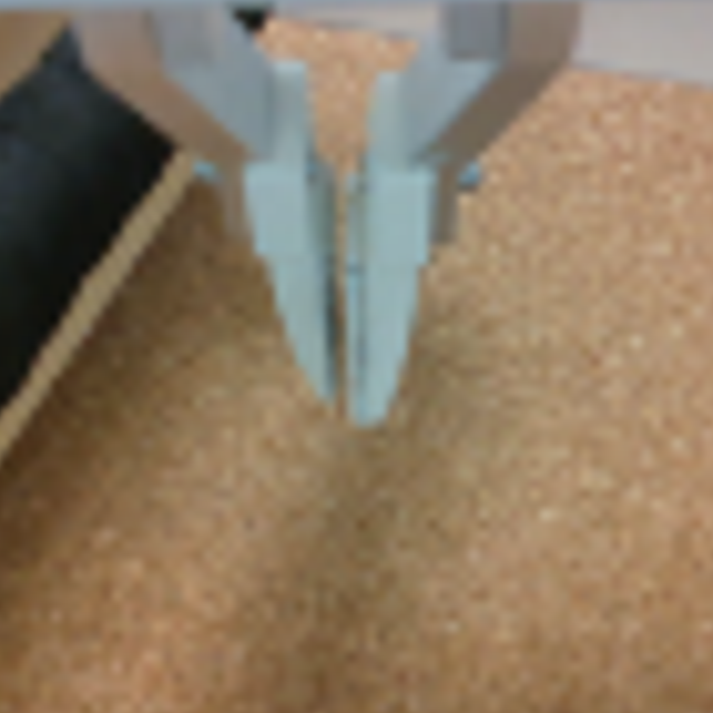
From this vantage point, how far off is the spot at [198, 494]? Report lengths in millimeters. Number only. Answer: 332
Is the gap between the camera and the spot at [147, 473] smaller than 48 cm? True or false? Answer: True.
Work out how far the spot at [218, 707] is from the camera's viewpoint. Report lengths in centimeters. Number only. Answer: 29.2
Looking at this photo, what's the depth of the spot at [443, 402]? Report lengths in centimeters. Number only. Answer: 34.8
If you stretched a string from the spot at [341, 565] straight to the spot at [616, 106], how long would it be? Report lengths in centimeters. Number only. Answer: 22.5
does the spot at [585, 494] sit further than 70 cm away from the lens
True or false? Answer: False.
